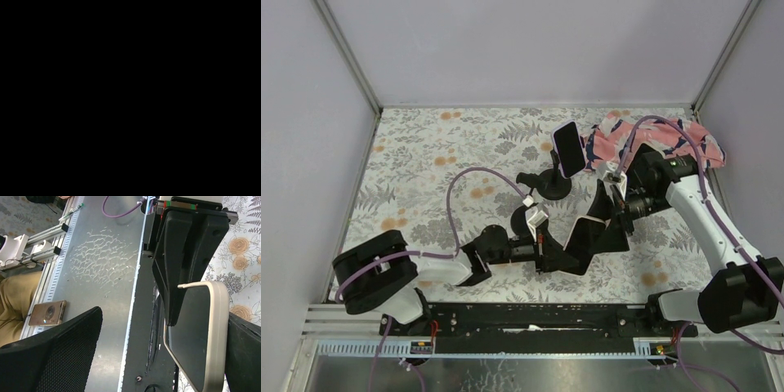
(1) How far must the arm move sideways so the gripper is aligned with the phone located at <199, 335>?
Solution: 2.9 cm to the right.
